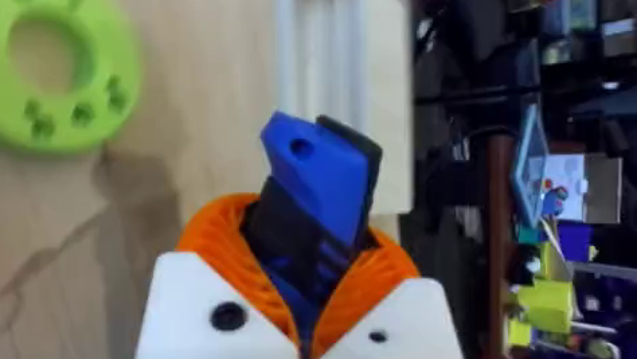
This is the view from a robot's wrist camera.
closer: the surface at (391, 49) or the surface at (480, 254) - the surface at (391, 49)
the blue screwdriver near (317, 191) depth (from camera) - 0.165 metres
Euclidean distance the surface at (391, 49) to the blue screwdriver near (317, 191) - 0.273 metres
the surface at (480, 254) distance from the surface at (51, 136) - 1.214 metres
